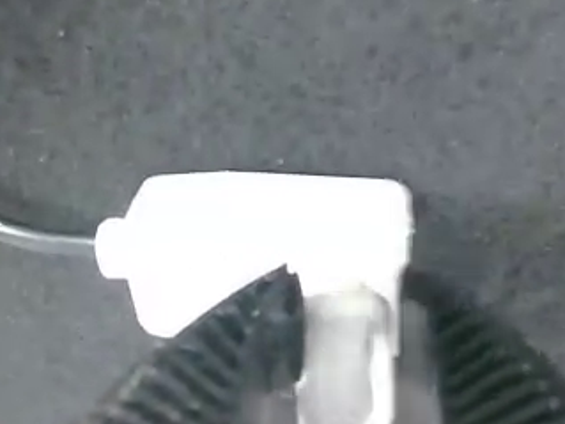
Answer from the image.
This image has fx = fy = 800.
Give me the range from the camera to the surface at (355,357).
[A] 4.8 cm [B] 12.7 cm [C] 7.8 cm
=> B
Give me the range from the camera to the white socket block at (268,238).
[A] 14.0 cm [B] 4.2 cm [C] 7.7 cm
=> A
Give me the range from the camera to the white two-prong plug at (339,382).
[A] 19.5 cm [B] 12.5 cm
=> B
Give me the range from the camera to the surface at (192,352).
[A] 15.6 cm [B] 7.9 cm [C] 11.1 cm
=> C
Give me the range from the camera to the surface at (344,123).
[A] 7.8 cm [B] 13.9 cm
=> B
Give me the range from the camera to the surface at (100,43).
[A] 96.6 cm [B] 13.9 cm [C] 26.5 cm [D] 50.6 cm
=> B
